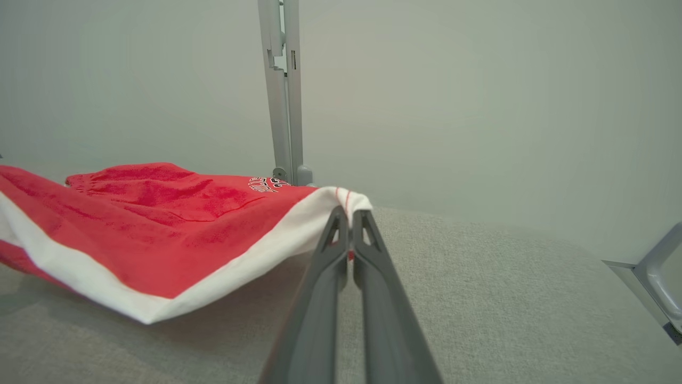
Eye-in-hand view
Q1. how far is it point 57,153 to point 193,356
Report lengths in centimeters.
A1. 96.2 cm

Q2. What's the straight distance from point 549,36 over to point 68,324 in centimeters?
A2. 72.4 cm

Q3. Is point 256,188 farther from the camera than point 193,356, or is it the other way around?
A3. Point 256,188

